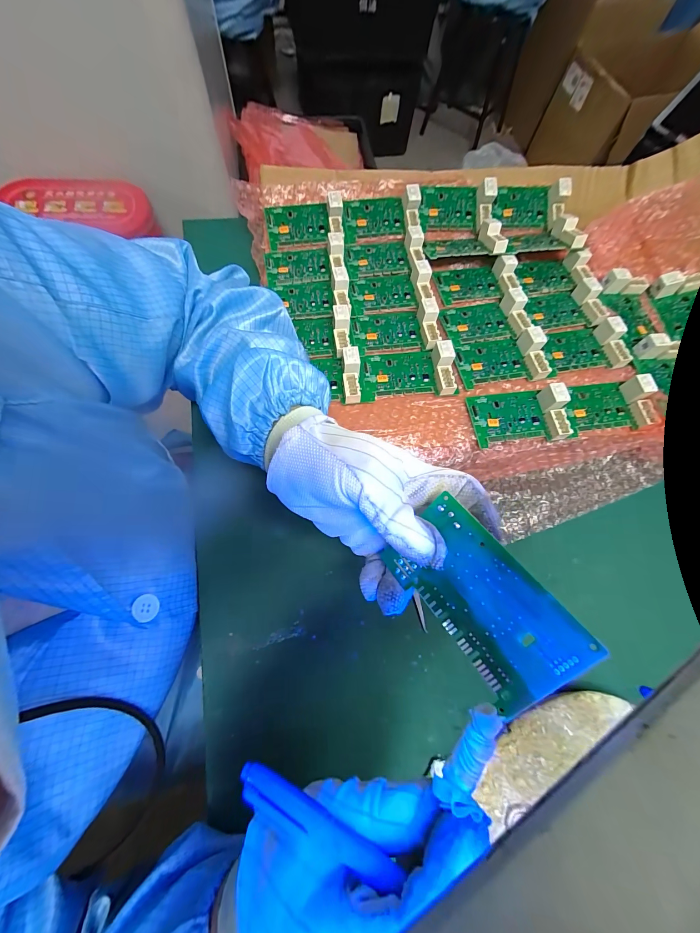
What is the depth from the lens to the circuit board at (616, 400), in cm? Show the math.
Edge pixels: (567, 417), (654, 409)
True size parallel to the image plane ≈ 9.3 cm
Apparent size = √((654 - 567)² + (417 - 409)²) = 87 px
Focal length ≈ 320 px
Depth = focal length · true size / apparent size = 320 · 9.3 / 87 = 34.2 cm
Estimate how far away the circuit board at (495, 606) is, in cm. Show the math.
Edge pixels: (420, 514), (581, 676)
True size parallel to the image plane ≈ 12.0 cm
Apparent size = √((581 - 420)² + (676 - 514)²) = 228 px
Depth = focal length · true size / apparent size = 320 · 12.0 / 228 = 16.8 cm
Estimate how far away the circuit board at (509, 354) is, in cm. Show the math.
Edge pixels: (455, 364), (544, 351)
True size parallel to the image plane ≈ 9.8 cm
Apparent size = √((544 - 455)² + (364 - 351)²) = 90 px
Depth = focal length · true size / apparent size = 320 · 9.8 / 90 = 34.8 cm
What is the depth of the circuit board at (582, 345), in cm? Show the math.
Edge pixels: (542, 349), (626, 333)
True size parallel to the image plane ≈ 9.8 cm
Apparent size = √((626 - 542)² + (349 - 333)²) = 86 px
Depth = focal length · true size / apparent size = 320 · 9.8 / 86 = 36.5 cm
